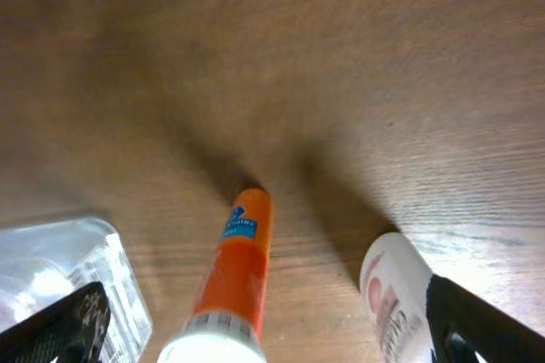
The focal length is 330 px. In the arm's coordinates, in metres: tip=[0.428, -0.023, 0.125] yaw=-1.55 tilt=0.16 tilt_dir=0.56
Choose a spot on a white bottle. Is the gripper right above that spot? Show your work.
White bottle: at (395, 270)
Spot straight below the gripper: (272, 177)
Error right in the image ≈ 0.073 m
Error up in the image ≈ -0.043 m
Image right, in the arm's axes = (cos(yaw), sin(yaw)) = (cos(-1.55), sin(-1.55)) = (0.021, -1.000)
Image up, in the arm's axes = (-sin(yaw), cos(yaw)) = (1.000, 0.021)
Move = error right · image right + error up · image up = 0.073 · (0.021, -1.000) + (-0.043) · (1.000, 0.021) = (-0.041, -0.074) m
Target = tip + move = (0.428, -0.023) + (-0.041, -0.074) = (0.387, -0.097) m
Length of the move = √((-0.041)² + (-0.074)²) = 0.085 m
Lined up (within 0.02 m)? 0.085 ≥ 0.02, so no
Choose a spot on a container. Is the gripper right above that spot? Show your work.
Container: at (7, 270)
Spot straight below the gripper: (272, 177)
Error right in the image ≈ -0.124 m
Error up in the image ≈ -0.026 m
Image right, in the arm's axes = (cos(yaw), sin(yaw)) = (cos(-1.55), sin(-1.55)) = (0.021, -1.000)
Image up, in the arm's axes = (-sin(yaw), cos(yaw)) = (1.000, 0.021)
Move = error right · image right + error up · image up = -0.124 · (0.021, -1.000) + (-0.026) · (1.000, 0.021) = (-0.029, 0.123) m
Target = tip + move = (0.428, -0.023) + (-0.029, 0.123) = (0.399, 0.100) m
Length of the move = √((-0.029)² + 0.123²) = 0.126 m
Lined up (within 0.02 m)? 0.126 ≥ 0.02, so no
